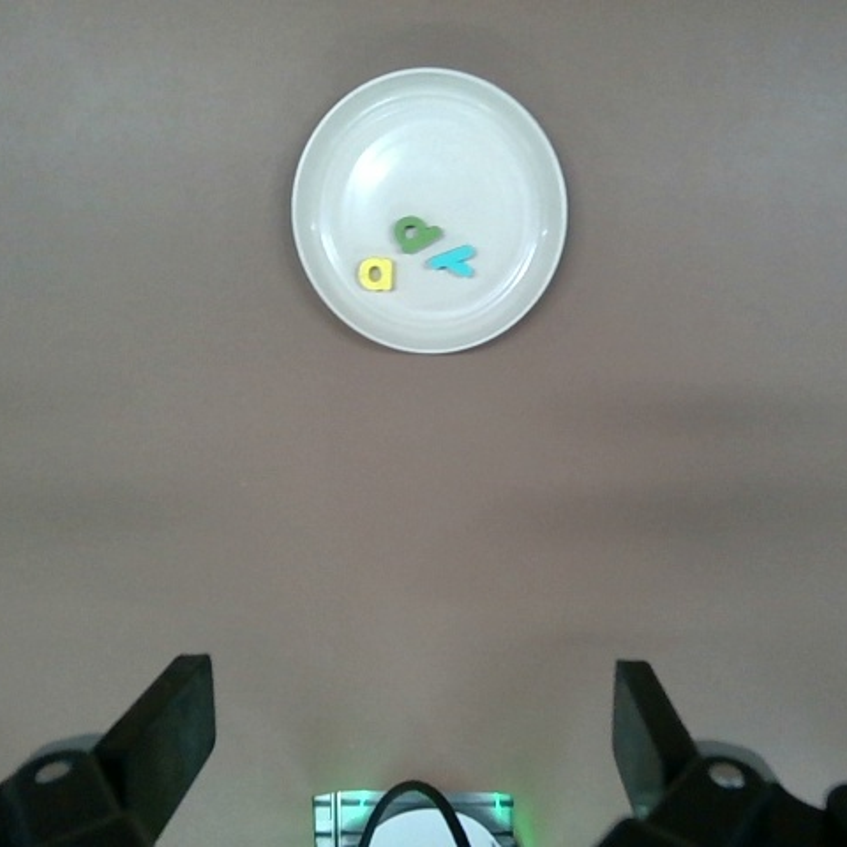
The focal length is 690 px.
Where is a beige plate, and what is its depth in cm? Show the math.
Position in the image: (461, 149)
Opposite edges: (429, 67), (429, 353)
Apparent span = 353 - 67 = 286 px
True span ~ 20.0 cm
Depth = focal length * true span / apparent span = 690 * 20.0 / 286 = 48.3 cm
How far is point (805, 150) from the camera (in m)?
0.51
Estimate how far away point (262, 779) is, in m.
0.66
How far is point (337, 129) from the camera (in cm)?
48.1
